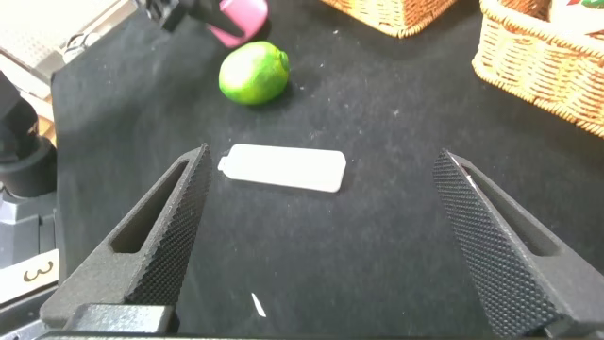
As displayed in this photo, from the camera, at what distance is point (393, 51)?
332 millimetres

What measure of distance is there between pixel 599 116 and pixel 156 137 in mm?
448

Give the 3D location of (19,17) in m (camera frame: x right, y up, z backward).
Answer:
(-1.925, 1.068, -2.087)

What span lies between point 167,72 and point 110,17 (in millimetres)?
2241

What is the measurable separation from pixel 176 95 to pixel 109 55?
27.0 centimetres

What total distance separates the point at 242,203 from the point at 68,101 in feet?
1.586

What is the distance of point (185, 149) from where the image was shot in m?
0.378

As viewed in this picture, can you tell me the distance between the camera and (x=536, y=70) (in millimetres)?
223

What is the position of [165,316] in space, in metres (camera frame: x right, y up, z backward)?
(-0.029, -0.031, -0.065)

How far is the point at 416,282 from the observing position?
0.217m

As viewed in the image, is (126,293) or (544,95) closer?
(126,293)

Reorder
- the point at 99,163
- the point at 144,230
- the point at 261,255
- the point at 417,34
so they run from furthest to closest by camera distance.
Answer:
the point at 99,163, the point at 417,34, the point at 261,255, the point at 144,230

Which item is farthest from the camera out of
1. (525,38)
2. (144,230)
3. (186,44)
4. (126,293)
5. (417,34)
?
(186,44)

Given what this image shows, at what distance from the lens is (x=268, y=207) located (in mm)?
294

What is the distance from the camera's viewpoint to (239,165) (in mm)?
321

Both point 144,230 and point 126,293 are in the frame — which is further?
point 144,230

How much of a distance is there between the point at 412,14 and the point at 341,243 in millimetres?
246

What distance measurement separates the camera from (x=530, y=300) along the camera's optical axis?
0.231ft

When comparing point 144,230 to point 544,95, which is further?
point 544,95

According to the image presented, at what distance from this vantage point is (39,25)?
214.8 cm

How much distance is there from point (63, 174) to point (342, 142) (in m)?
0.429

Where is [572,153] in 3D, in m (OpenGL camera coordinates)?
(0.196, 0.014, -0.218)

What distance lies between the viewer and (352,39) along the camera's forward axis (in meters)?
0.365
